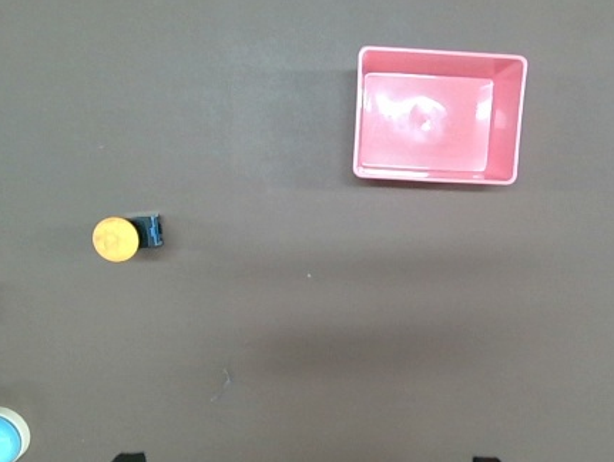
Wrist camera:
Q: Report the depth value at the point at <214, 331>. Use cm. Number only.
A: 57.6
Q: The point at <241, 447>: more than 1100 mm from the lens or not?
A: no
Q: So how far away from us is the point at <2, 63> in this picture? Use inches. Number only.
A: 21.8
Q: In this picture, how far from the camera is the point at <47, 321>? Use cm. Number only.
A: 58.2
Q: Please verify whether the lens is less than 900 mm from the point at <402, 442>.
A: yes
